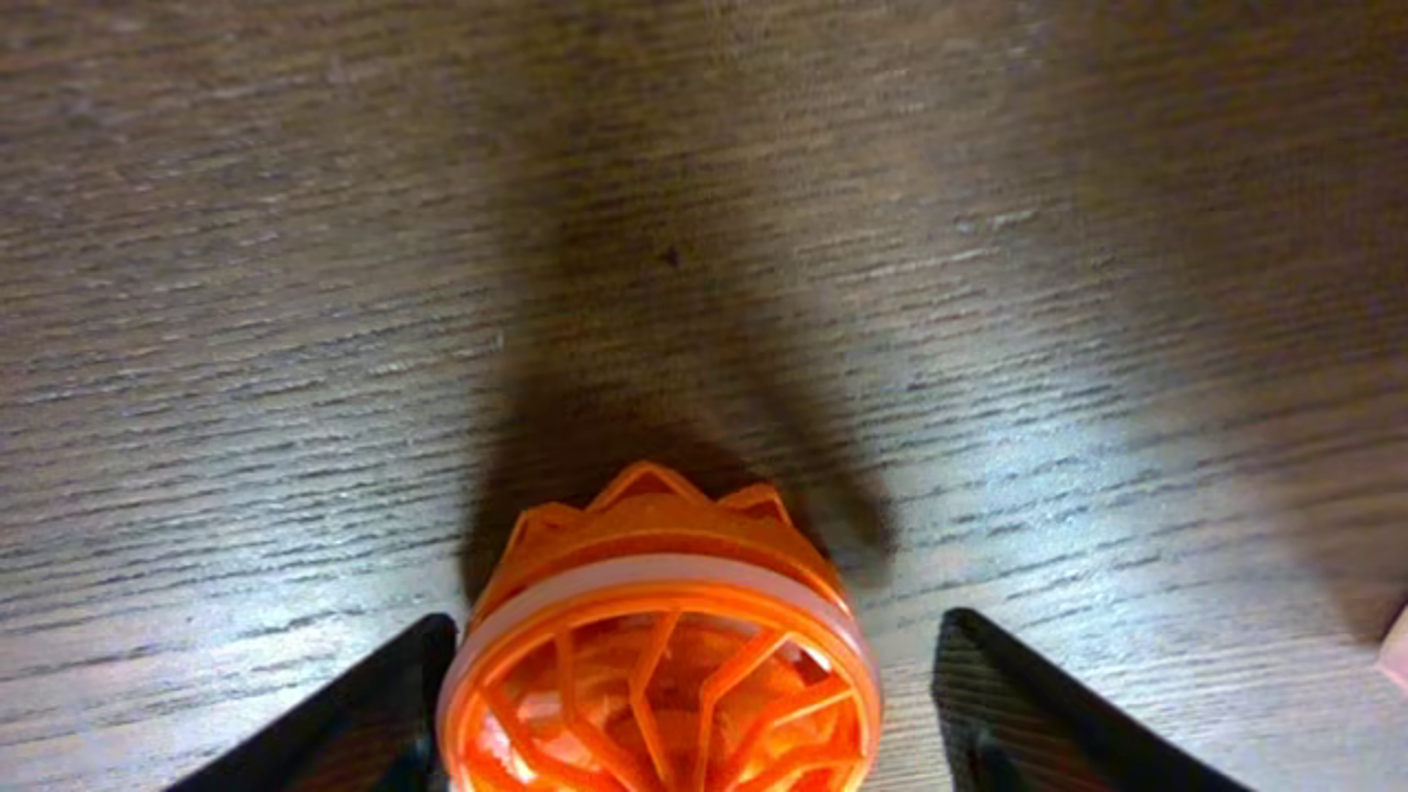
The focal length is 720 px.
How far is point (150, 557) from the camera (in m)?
0.094
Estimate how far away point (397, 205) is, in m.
0.077
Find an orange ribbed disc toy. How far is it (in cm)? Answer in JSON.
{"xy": [663, 672], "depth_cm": 8.0}
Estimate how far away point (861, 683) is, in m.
0.082
